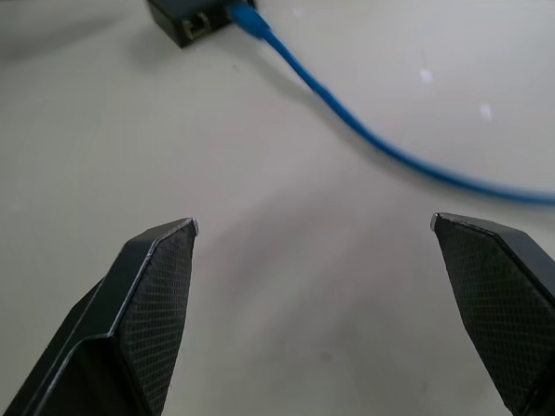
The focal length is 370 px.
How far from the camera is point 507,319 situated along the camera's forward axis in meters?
0.07

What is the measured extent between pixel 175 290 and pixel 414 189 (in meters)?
0.10

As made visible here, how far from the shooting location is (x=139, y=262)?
70mm

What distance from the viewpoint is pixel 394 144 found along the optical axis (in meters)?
0.16

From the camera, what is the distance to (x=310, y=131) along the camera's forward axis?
0.17m

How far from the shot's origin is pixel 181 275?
0.291ft

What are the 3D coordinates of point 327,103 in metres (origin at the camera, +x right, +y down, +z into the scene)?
(0.024, -0.051, 0.180)

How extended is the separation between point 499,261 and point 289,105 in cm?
13.4

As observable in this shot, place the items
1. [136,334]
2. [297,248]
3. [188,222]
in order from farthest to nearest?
[297,248], [188,222], [136,334]

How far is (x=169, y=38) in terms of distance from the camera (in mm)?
234

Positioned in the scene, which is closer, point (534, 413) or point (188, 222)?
point (534, 413)

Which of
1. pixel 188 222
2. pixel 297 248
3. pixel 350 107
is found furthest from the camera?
pixel 350 107

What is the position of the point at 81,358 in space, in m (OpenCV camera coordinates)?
(-0.030, 0.023, 0.056)

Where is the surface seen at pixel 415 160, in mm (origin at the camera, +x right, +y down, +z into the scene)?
(56, -19, 149)

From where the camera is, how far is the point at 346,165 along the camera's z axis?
157 mm

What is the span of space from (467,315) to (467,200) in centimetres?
6.3

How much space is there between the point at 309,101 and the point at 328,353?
12.5cm

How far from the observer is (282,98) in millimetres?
188

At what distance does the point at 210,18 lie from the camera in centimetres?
22.2

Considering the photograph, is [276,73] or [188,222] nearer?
[188,222]

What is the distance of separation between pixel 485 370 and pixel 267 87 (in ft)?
0.53

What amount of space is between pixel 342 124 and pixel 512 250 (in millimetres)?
113
